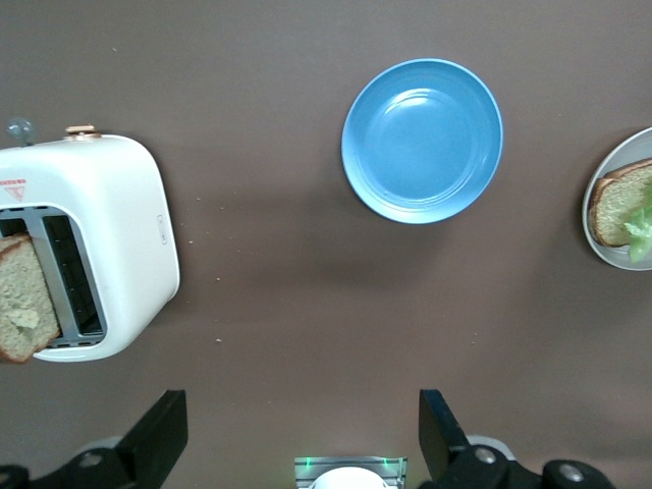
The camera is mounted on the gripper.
Input: What's the straight-line gap from fingertip to the blue plate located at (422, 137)?
A: 41 cm
B: 27 cm
C: 94 cm
D: 62 cm
Output: A
Input: After a 10 cm push forward along its pointing axis, is the end effector still shy of the white toaster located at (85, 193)?
A: Yes
B: No
Output: A
Input: Left of the end effector or right of it, where's the white toaster?
A: left
B: right
Output: A
